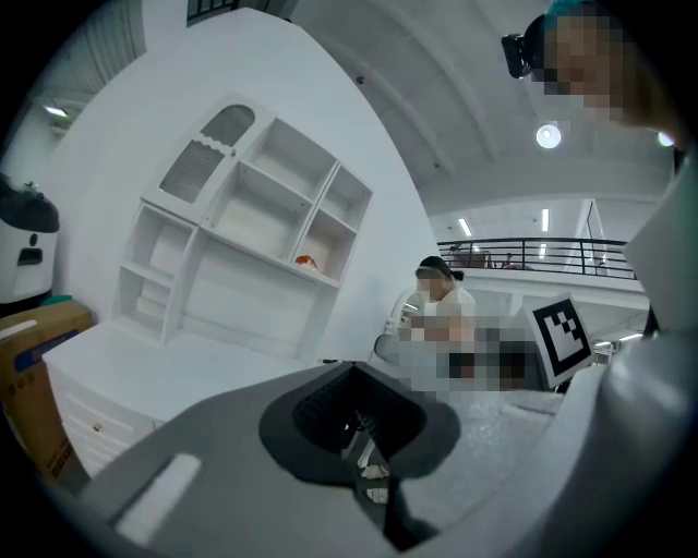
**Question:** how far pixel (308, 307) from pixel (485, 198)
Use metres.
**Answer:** Approximately 5.520 m.

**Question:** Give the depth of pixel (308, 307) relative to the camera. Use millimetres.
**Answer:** It's about 1000 mm away.

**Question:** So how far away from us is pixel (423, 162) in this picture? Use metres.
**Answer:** It's about 4.033 m away.

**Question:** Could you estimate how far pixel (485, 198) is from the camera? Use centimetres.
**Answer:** Roughly 366.0 cm from the viewpoint.

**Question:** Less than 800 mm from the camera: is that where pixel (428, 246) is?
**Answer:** Nope

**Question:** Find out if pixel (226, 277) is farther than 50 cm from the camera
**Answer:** Yep

